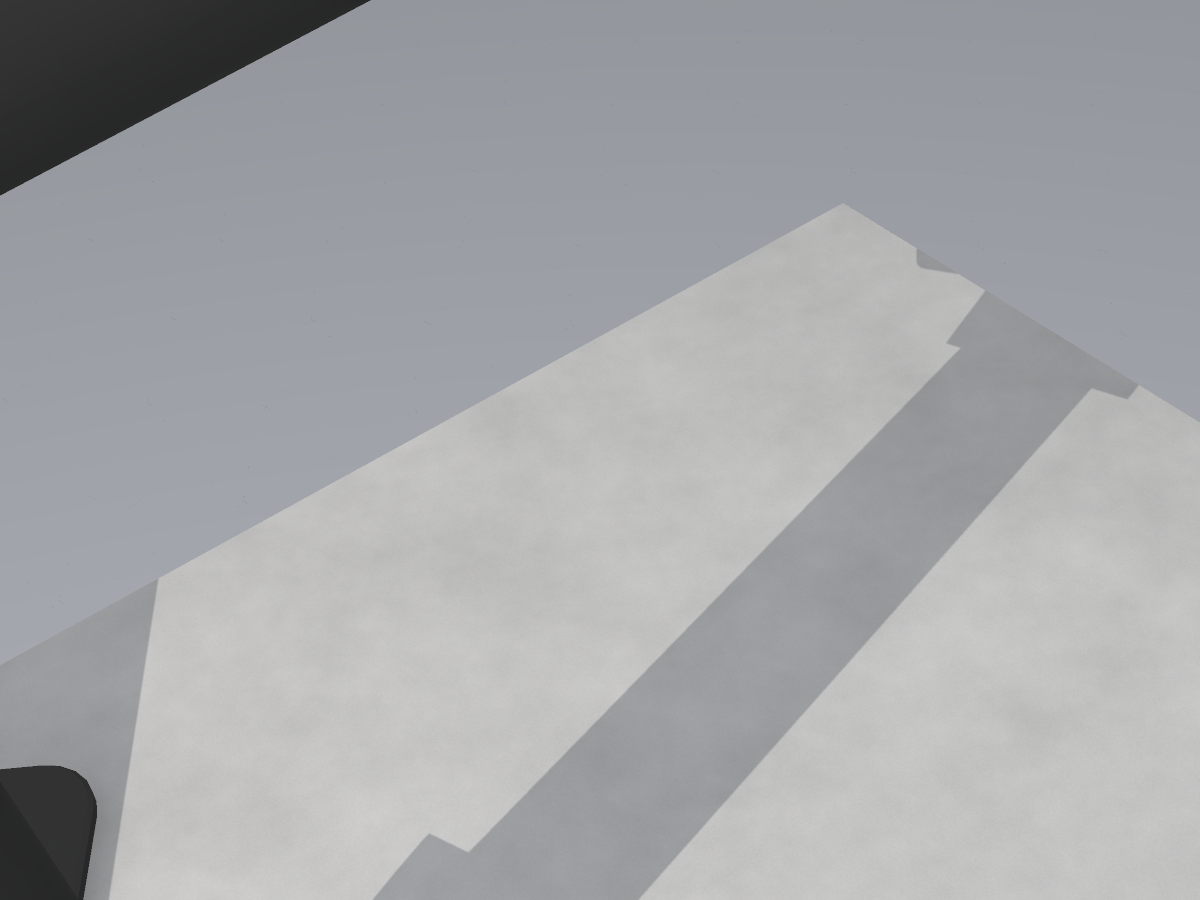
Estimate how far from the lens the point at (783, 197) is. [m] Just the number. -> 2.54
Estimate how far from the lens the point at (1040, 328) is. [m] Just the number. -> 1.05
Estimate how far from the lens the point at (56, 11) is. [m] Just the number. -> 0.41
Estimate how far from the lens the point at (161, 322) is. [m] Just the number. -> 2.46
